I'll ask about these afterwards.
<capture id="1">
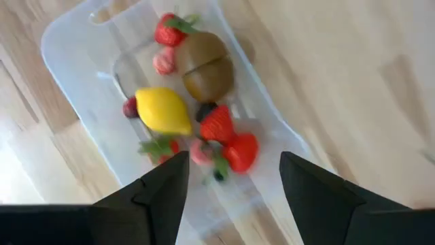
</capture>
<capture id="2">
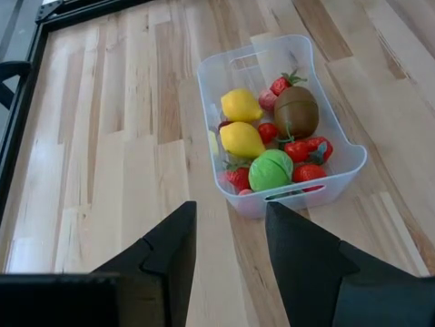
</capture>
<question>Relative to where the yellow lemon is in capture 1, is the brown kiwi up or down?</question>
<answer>up</answer>
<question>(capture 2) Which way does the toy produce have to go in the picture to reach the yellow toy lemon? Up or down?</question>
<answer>up</answer>
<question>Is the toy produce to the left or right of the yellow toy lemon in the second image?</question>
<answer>right</answer>
